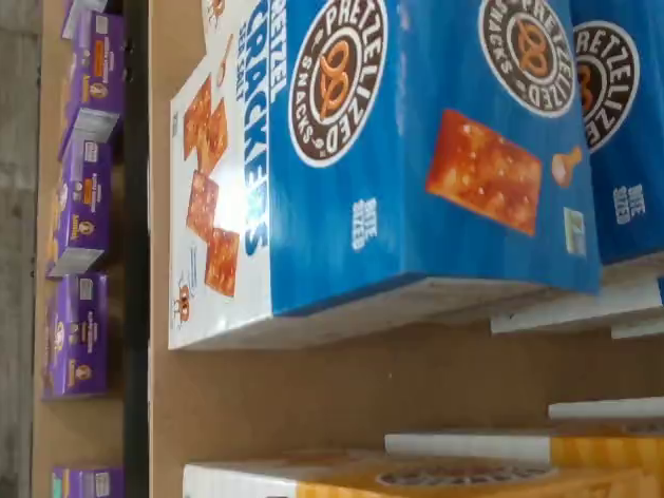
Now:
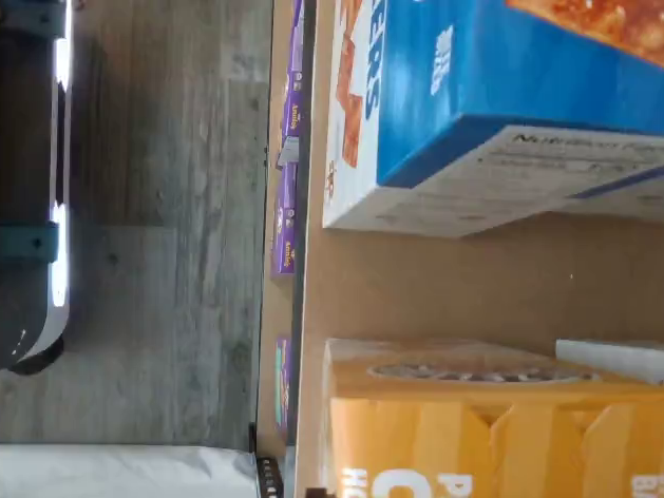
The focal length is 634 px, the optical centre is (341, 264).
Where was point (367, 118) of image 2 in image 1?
[250, 254]
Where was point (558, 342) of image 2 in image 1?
[387, 437]
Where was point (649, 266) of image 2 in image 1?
[448, 360]
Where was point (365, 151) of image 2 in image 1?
[249, 283]
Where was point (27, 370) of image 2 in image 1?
out of view
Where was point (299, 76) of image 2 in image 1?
[79, 186]
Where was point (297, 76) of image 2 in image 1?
[77, 186]
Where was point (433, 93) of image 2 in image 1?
[356, 248]
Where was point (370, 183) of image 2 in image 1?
[260, 312]
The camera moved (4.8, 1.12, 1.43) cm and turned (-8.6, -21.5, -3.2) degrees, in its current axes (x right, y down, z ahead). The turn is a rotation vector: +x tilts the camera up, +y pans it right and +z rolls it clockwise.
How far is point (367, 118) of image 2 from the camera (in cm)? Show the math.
Match in image 1: (250, 254)
Lens distortion: small
Corrected for the turn = (250, 254) rotated by (8.6, 21.5, 3.2) degrees = (496, 157)
Disparity in x = 496 - 367 = 129 px
Pixels from centre = 496 - 341 = 155 px
Depth = (focal length · move right - pixels from centre · move ahead) / disparity = (634 · 4.8 - 155 · 1.43) / 129 = (3043.2 - 221.65) / 129 = 2821.55 / 129 = 21.9 cm
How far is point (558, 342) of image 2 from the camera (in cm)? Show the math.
Match in image 1: (387, 437)
Lens distortion: small
Corrected for the turn = (387, 437) rotated by (8.6, 21.5, 3.2) degrees = (632, 359)
Disparity in x = 632 - 558 = 74 px
Pixels from centre = 632 - 341 = 291 px
Depth = (focal length · move right - pixels from centre · move ahead) / disparity = (634 · 4.8 - 291 · 1.43) / 74 = (3043.2 - 416.13) / 74 = 2627.07 / 74 = 35.5 cm
